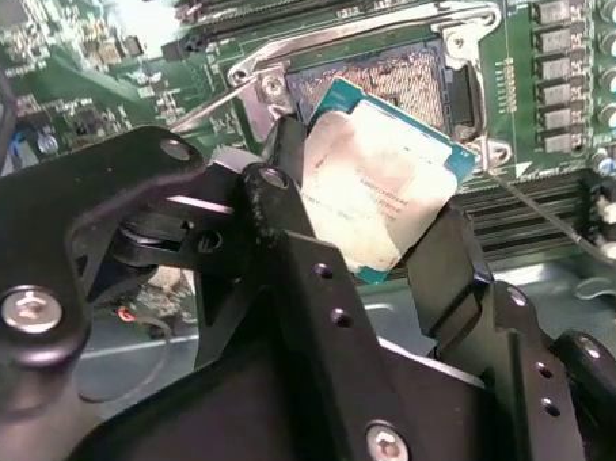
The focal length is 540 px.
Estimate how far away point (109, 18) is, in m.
0.196
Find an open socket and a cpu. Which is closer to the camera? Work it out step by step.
Open socket: pixel (387, 77), depth: about 20.4 cm
Cpu: pixel (371, 194), depth: about 15.0 cm
Compare the depths: 15.0 < 20.4
Answer: cpu
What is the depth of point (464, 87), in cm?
20.7
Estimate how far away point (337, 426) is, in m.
0.063
